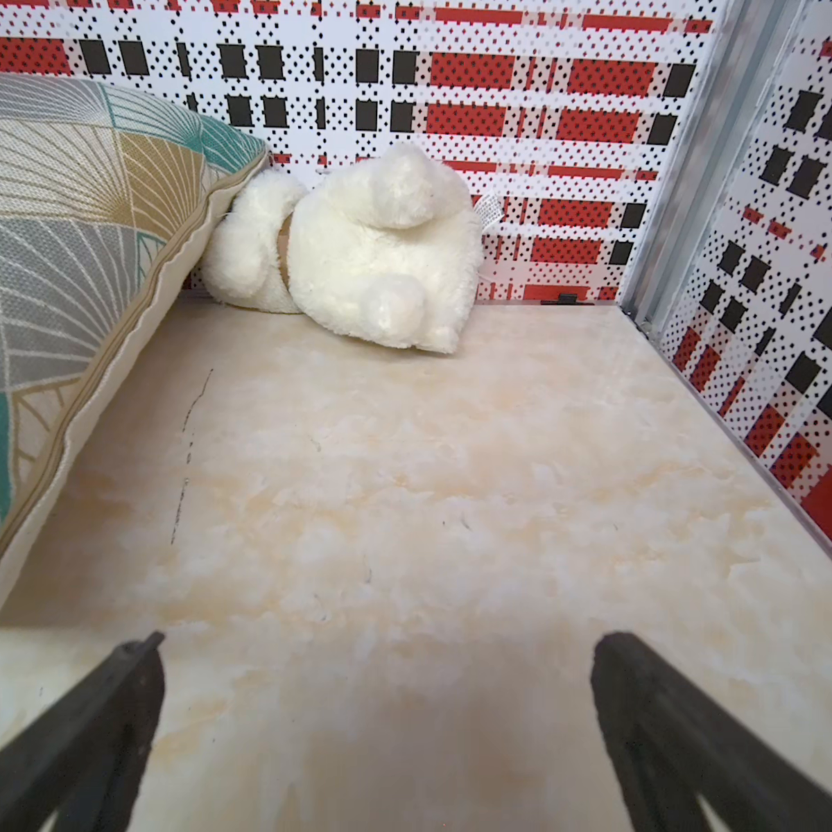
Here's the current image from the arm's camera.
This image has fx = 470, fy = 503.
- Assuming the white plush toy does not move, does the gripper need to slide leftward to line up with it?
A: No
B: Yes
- B
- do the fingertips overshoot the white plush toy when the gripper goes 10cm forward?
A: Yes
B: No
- B
